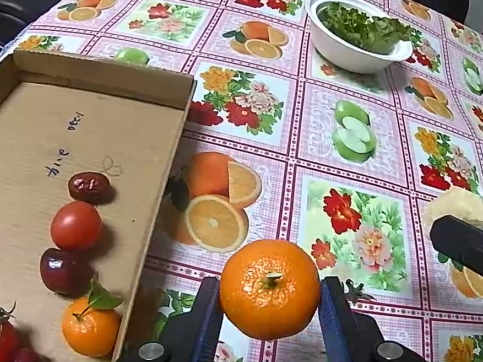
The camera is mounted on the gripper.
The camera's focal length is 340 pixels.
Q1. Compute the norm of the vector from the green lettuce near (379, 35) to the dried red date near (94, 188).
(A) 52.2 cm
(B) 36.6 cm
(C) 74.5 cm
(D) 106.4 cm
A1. B

